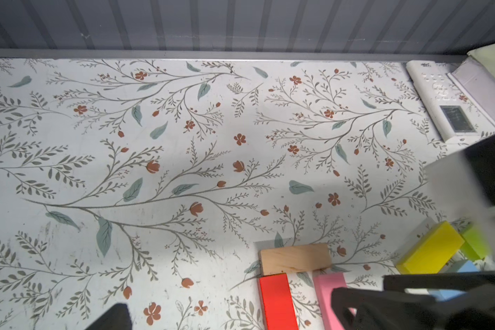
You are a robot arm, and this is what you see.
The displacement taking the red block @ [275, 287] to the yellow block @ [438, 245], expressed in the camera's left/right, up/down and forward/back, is 0.196 m to the right, 0.029 m up and 0.040 m forward.
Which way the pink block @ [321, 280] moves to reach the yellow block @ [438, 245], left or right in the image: right.
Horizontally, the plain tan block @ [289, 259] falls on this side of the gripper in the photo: right
